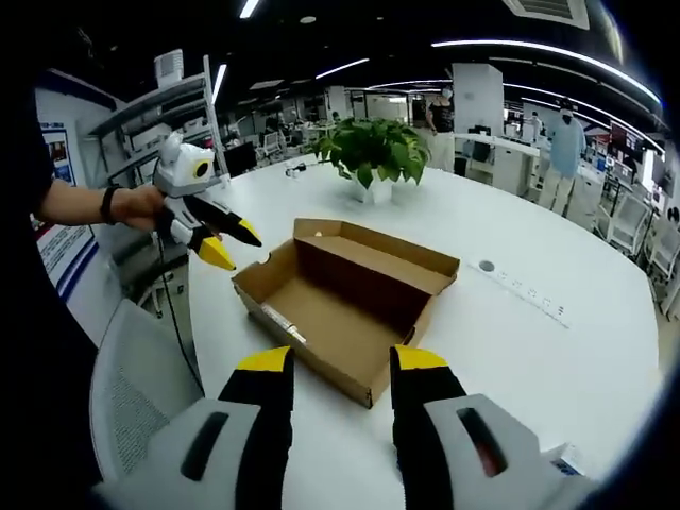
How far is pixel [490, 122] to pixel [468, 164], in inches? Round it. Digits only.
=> 68
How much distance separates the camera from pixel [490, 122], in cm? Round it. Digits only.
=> 365
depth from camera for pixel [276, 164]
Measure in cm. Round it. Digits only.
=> 163
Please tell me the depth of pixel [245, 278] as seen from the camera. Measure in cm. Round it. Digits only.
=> 37
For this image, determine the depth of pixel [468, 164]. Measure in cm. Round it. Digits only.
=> 344
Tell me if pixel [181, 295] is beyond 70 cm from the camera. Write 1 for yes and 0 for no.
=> 1
